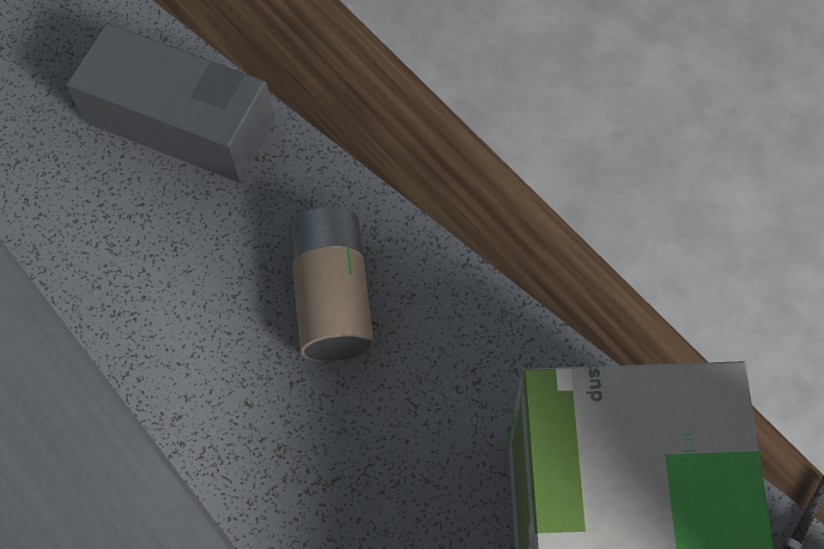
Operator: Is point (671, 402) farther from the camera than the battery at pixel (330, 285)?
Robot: Nope.
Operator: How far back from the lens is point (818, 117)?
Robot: 48.0 in.
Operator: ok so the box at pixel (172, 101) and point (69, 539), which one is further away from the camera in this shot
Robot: The box at pixel (172, 101).
